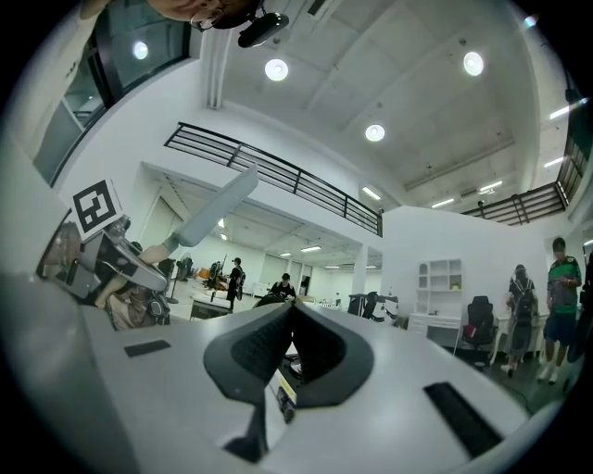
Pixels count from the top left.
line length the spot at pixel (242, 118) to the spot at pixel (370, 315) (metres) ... 5.3
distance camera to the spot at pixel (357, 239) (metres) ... 3.4
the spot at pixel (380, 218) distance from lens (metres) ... 4.2
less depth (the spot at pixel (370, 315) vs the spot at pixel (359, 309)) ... spot at pixel (370, 315)
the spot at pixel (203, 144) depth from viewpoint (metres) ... 2.4
